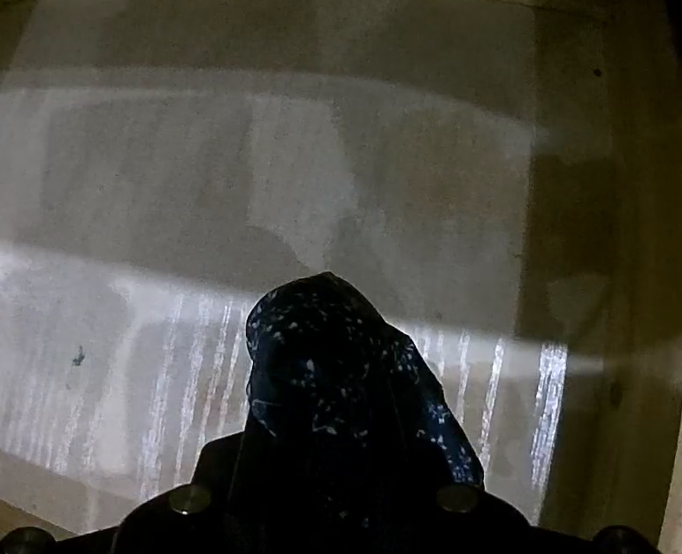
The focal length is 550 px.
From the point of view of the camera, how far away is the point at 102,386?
0.212 m

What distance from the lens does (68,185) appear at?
23.4 cm

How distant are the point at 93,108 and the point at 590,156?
232 millimetres

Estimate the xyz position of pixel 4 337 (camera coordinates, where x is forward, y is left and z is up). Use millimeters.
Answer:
(222, 158, -30)

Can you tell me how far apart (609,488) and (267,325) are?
0.438 feet

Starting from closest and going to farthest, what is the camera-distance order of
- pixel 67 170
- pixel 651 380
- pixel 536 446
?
pixel 651 380
pixel 536 446
pixel 67 170

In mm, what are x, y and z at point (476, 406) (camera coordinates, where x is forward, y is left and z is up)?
(195, -50, -48)

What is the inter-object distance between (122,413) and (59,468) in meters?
0.043

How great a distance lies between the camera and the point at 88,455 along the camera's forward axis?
0.207 m

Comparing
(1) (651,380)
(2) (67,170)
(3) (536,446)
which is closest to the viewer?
(1) (651,380)

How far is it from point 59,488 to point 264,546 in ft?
0.600

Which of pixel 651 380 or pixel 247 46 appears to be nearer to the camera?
pixel 651 380

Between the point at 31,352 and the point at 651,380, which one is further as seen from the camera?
the point at 31,352

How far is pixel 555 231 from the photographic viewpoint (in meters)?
0.205

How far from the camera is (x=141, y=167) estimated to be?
0.756 feet

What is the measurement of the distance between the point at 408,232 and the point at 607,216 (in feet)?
0.274

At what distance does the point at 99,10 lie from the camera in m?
0.253

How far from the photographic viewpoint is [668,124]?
0.149 m

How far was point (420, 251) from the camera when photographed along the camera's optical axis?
21.0cm

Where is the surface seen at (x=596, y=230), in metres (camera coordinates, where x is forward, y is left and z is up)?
(0.203, -0.103, 0.018)

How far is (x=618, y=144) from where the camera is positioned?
7.91 inches

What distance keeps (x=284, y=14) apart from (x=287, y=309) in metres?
0.179

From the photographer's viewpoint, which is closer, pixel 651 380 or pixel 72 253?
pixel 651 380
